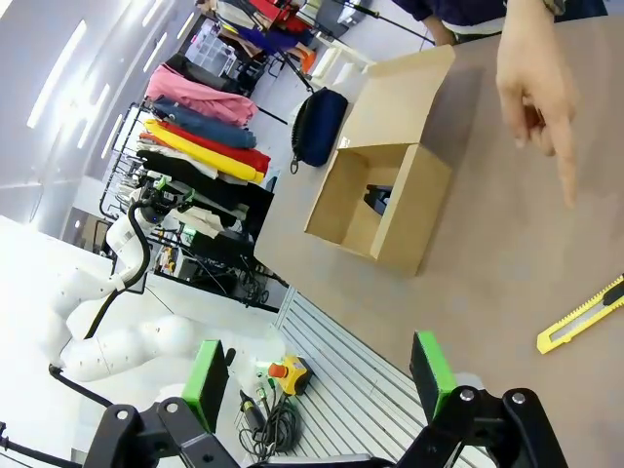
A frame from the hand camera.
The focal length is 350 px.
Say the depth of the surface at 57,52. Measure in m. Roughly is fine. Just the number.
2.22
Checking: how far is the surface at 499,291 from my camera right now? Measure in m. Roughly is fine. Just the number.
0.39
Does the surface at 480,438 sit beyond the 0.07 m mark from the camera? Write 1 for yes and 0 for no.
1
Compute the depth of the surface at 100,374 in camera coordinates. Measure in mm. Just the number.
687
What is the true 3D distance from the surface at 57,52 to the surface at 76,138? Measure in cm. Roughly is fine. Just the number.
221
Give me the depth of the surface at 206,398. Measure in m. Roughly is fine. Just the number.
0.11
